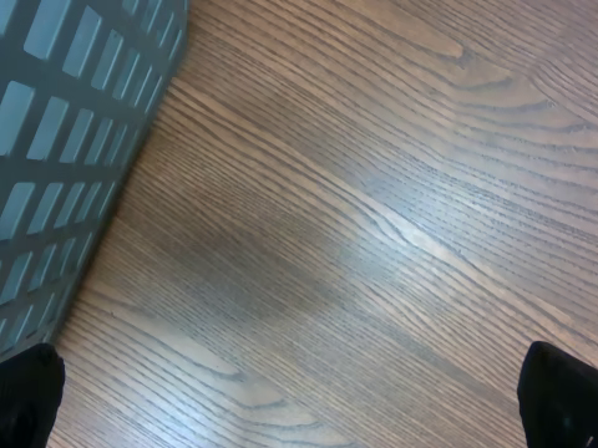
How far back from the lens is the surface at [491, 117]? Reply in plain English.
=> Seen from the camera, the surface at [491, 117] lies at a depth of 0.289 m.
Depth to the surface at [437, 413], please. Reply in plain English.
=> Looking through the camera, the surface at [437, 413] is about 0.303 m away.
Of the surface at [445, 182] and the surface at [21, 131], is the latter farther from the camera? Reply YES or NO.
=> NO
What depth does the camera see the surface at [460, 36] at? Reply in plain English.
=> From the viewpoint of this photo, the surface at [460, 36] is 0.287 m away.
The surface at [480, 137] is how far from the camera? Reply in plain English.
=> The surface at [480, 137] has a depth from the camera of 0.290 m.
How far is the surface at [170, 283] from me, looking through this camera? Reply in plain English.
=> Relative to the camera, the surface at [170, 283] sits at a depth of 0.301 m.
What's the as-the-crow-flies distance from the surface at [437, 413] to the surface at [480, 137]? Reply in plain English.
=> The actual distance between the surface at [437, 413] and the surface at [480, 137] is close to 0.203 m.
